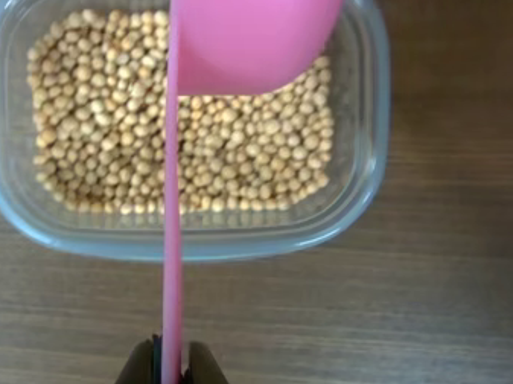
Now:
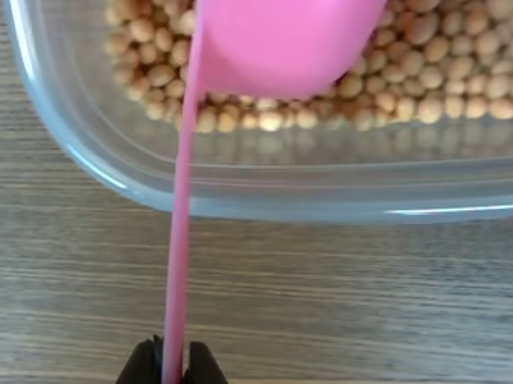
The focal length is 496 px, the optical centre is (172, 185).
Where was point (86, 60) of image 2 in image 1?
[20, 167]
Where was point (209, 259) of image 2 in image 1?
[101, 305]
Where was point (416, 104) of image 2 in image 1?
[211, 200]
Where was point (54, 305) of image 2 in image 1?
out of view
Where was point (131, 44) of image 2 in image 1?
[50, 159]
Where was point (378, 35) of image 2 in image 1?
[192, 160]
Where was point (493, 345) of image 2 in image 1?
[296, 371]
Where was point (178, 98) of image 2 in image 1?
[74, 190]
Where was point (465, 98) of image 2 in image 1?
[238, 198]
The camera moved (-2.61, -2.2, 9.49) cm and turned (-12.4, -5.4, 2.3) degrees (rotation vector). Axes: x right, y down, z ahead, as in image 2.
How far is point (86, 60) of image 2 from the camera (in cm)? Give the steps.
In image 1: (20, 167)
Lens distortion: small
Corrected for the turn = (20, 167) rotated by (12.4, 5.4, -2.3) degrees = (63, 64)
Disparity in x = 63 - 86 = -23 px
Pixels from centre = 63 - 172 = -109 px
Depth = (focal length * move right - pixels from centre * move ahead) / disparity = (496 * (-2.61) - (-109) * 9.49) / (-23) = (-1294.56 - (-1034.41)) / (-23) = -260.15 / (-23) = 11.3 cm
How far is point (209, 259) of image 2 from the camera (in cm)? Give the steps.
In image 1: (101, 305)
Lens distortion: small
Corrected for the turn = (101, 305) rotated by (12.4, 5.4, -2.3) degrees = (152, 197)
Disparity in y = 197 - 259 = -62 px
Pixels from centre = 197 - 185 = 12 px
Depth = (focal length * move down - pixels from centre * move ahead) / disparity = (496 * (-2.2) - 12 * 9.49) / (-62) = (-1091.2 - 113.88) / (-62) = -1205.08 / (-62) = 19.4 cm
